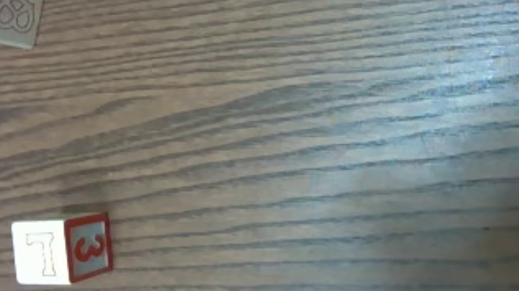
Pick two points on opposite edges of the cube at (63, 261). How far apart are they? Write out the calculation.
Real size ≈ 2.9 cm
Edge pixels: (59, 219), (66, 284)
Size in pixels = √((66 - 59)² + (284 - 219)²) = 65 px
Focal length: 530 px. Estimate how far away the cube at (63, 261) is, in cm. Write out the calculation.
Distance from the camera = focal length × real size / size in pixels = 530 × 2.9 / 65 = 23.6 cm
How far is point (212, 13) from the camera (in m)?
0.238
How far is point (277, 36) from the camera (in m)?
0.228
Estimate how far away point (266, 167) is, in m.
0.234
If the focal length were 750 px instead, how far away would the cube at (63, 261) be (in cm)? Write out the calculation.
Distance from the camera = focal length × real size / size in pixels = 750 × 2.9 / 65 = 33.5 cm
